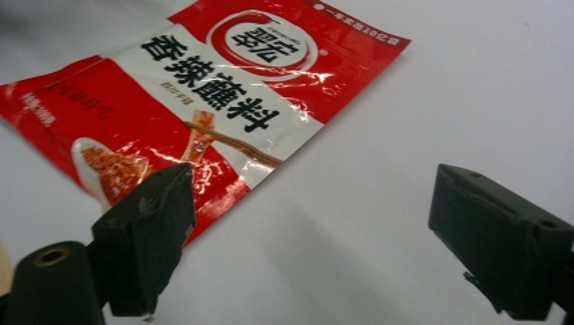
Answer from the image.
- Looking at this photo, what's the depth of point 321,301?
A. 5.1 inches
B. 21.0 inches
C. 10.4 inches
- A.
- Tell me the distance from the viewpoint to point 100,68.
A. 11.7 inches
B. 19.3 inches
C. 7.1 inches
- C.
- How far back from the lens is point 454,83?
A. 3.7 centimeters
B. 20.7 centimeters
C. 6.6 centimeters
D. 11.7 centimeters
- B.
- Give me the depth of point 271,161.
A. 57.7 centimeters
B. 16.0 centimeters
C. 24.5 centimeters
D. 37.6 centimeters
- B.
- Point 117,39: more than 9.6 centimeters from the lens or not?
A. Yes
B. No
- A.
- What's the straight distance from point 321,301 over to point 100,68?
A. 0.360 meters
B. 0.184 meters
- B.
